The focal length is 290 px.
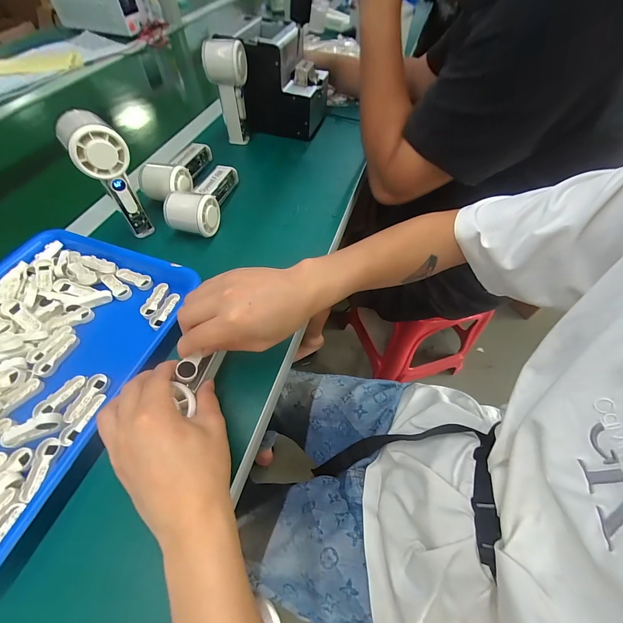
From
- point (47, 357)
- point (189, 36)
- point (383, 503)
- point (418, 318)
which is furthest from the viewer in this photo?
point (189, 36)

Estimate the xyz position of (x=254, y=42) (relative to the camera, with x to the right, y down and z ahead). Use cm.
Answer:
(-10.0, -47.5, 52.0)

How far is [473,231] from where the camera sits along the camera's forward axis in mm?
315

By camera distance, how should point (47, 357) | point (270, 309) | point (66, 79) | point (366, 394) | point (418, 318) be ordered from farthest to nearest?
point (66, 79)
point (418, 318)
point (366, 394)
point (47, 357)
point (270, 309)

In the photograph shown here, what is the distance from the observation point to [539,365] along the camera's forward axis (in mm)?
287

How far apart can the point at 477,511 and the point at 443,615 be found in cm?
10.6

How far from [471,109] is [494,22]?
0.078 metres

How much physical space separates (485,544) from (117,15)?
56.33 inches

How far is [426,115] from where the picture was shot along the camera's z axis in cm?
36.8

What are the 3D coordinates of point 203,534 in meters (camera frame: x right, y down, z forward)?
(-0.065, 0.135, 0.177)

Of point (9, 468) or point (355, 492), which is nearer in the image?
point (9, 468)

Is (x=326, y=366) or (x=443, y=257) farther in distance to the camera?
(x=326, y=366)

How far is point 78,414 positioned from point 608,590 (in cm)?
46.2

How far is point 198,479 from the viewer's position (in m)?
0.196

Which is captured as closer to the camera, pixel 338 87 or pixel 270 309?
pixel 270 309

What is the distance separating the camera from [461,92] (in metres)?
0.343

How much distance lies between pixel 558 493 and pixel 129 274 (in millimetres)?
501

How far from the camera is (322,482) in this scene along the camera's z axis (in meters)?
0.461

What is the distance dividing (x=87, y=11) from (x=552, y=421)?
145.0 cm

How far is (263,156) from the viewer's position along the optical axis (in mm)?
560

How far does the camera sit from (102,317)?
359mm

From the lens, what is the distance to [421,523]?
0.343 meters

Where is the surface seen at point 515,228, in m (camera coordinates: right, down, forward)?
(0.201, -0.081, 0.289)
